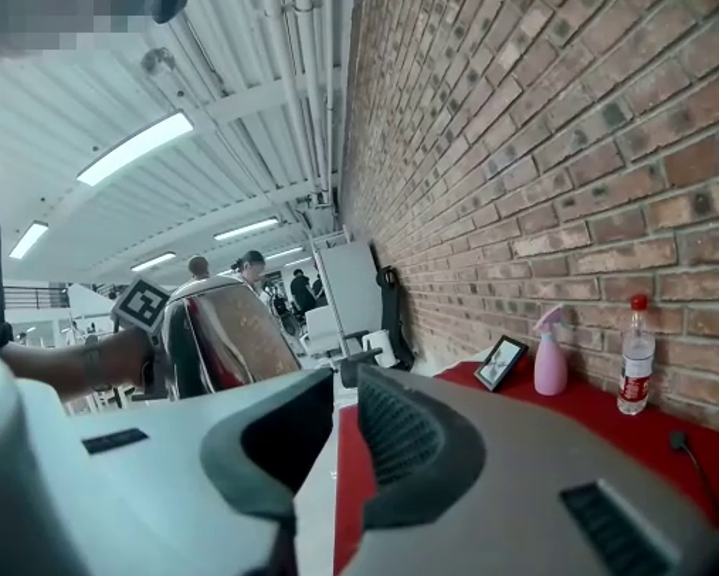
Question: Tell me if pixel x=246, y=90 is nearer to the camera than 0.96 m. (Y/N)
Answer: N

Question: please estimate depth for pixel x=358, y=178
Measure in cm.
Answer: Close to 188.4 cm.

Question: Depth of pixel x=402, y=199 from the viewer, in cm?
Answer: Depth: 115.3 cm.

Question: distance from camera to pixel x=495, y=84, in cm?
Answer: I'd estimate 34.2 cm.

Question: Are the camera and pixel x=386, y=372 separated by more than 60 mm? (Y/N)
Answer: Y

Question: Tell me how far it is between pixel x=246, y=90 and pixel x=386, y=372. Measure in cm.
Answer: Estimated: 220.3 cm.

